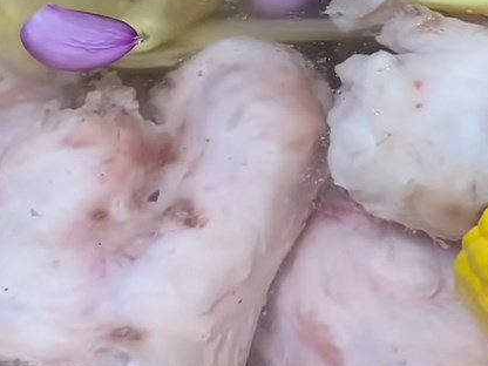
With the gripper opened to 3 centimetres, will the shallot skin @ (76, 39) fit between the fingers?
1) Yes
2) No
1) Yes
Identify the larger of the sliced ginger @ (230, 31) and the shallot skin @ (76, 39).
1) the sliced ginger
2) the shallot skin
1) the sliced ginger
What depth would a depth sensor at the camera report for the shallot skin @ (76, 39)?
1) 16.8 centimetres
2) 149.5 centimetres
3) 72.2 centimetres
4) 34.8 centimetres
4) 34.8 centimetres
